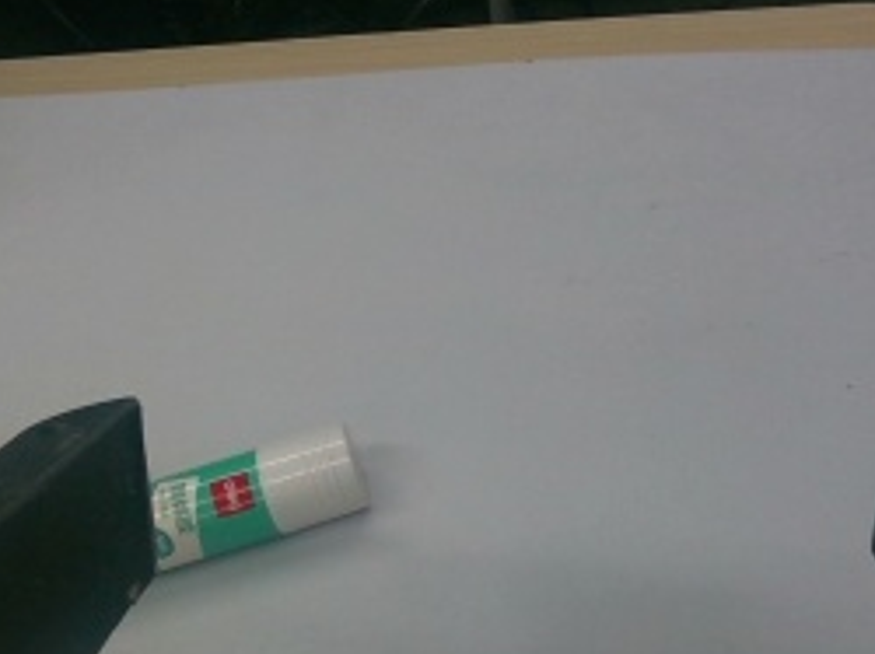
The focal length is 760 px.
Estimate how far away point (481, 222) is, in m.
0.300
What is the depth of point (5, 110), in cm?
44.6
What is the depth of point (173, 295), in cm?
30.1
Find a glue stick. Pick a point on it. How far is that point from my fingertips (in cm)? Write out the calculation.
Where the fingertips would meet: pixel (499, 420), depth ≈ 11.2 cm
Glue stick: pixel (285, 487), depth ≈ 20.2 cm
Forward = object depth - fingertip depth = 20.2 - 11.2 = 9.0 cm
Right of the fingertips ≈ -5.0 cm
Down from the fingertips ≈ 2.3 cm
Total distance = √(forward² + right² + down²) = √(9.0² + (-5.0)² + 2.3²) = 10.5 cm
